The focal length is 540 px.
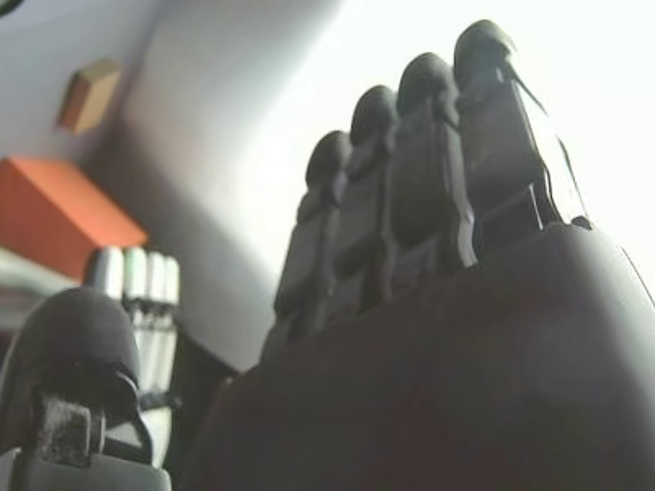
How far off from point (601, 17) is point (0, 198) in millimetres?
421

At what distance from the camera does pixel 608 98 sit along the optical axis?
1.172 feet

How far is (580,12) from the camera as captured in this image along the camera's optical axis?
1.091 feet

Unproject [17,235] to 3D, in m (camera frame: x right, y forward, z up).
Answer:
(-0.222, 0.384, 0.007)

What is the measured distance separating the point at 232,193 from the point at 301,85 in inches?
5.08

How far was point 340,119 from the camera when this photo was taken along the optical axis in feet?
1.378

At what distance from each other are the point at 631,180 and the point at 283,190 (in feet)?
0.891

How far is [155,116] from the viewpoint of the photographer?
1.536 ft

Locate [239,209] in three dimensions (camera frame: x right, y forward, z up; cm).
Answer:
(-8.3, 50.2, 3.4)

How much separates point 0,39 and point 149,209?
26.6cm

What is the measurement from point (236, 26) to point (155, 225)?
0.232 metres

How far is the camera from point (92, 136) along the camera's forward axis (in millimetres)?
466

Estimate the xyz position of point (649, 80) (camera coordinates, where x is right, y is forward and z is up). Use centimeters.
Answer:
(20.7, 34.4, 10.6)

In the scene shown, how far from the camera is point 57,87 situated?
36.3 centimetres

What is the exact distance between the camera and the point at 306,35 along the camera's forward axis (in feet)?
1.274

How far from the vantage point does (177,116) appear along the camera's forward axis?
0.462 metres

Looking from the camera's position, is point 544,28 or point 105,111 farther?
point 105,111

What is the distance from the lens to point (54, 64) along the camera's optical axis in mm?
339

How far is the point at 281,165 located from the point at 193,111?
0.087 meters
